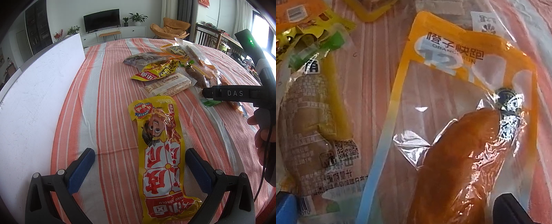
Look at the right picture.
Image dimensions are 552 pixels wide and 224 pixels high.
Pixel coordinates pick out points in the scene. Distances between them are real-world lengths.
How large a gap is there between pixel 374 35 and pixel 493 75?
89mm

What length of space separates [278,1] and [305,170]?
16.0 cm

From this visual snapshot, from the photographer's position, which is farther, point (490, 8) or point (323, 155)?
point (490, 8)

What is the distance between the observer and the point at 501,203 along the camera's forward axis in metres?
0.10

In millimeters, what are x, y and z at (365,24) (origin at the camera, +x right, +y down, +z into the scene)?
(-36, -68, 188)

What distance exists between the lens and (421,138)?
0.14 metres

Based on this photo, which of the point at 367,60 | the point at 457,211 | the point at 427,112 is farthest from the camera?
the point at 367,60

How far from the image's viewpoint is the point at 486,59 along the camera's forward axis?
15.6cm

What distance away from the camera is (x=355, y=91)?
152 millimetres

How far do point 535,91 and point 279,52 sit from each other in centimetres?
17.0

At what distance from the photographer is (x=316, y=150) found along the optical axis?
10.8 centimetres

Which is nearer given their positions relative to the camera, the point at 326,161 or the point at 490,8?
the point at 326,161

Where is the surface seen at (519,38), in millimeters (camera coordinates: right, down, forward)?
(86, -59, 191)

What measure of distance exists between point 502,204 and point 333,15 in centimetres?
17.0

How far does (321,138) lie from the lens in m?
0.11

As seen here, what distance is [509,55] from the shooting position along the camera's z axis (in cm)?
15.8

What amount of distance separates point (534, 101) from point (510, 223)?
0.09 m

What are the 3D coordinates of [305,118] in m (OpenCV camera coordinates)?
(-0.051, 0.003, 0.113)

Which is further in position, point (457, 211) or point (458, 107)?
point (458, 107)

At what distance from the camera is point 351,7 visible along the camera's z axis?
0.640 ft

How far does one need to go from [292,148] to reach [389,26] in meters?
0.12

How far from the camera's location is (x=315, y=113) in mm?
115

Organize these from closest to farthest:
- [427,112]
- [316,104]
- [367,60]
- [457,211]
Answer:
[457,211] → [316,104] → [427,112] → [367,60]
